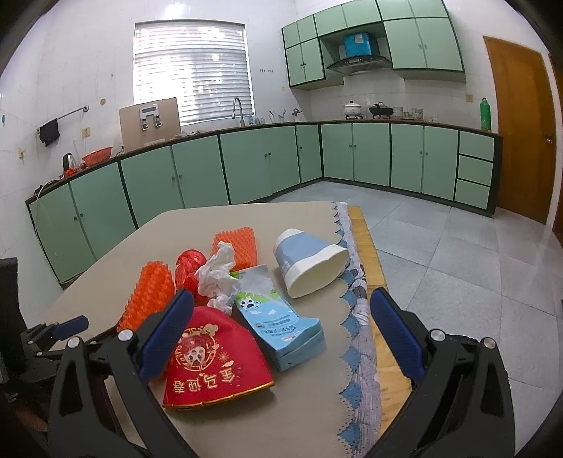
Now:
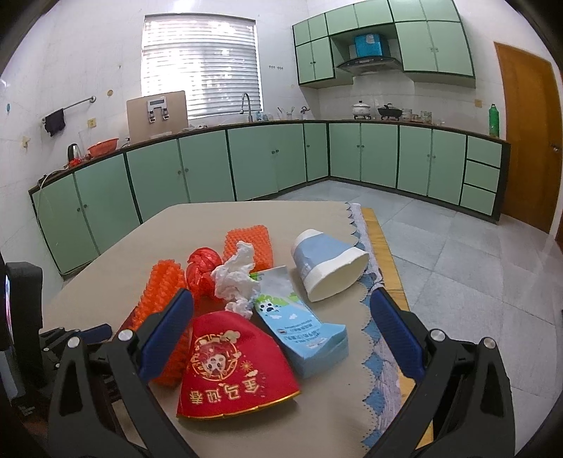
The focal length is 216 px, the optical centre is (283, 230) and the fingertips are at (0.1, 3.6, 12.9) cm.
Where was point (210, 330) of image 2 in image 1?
[192, 324]
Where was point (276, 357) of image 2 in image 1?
[251, 349]
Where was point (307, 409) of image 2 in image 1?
[283, 400]
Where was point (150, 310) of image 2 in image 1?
[138, 306]
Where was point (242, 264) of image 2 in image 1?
[223, 263]
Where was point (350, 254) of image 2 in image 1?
[329, 251]
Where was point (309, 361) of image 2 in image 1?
[282, 353]
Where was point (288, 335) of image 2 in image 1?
[265, 329]
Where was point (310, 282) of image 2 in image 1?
[289, 279]
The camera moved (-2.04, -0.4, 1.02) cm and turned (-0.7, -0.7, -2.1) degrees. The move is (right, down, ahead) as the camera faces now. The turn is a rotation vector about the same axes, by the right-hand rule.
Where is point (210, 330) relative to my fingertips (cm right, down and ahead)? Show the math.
In image 1: (192, 324)
Lens distortion: too large to triangulate
Depth by eye ≈ 14.6 cm
Right of the camera ≈ -5.5 cm
Down from the camera ≈ 7.6 cm
Offset = (right, down, depth) - fingertips = (-5.5, 7.6, 14.6) - (0.1, 3.6, 12.9) = (-5.6, 4.0, 1.7) cm
Between the fingers? no
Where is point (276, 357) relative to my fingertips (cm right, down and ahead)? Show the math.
In image 1: (251, 349)
Lens distortion: too large to triangulate
Depth by eye ≈ 13.4 cm
Right of the camera ≈ -0.5 cm
Down from the camera ≈ 9.0 cm
Offset = (right, down, depth) - fingertips = (-0.5, 9.0, 13.4) - (0.1, 3.6, 12.9) = (-0.6, 5.4, 0.5) cm
Between the fingers? no
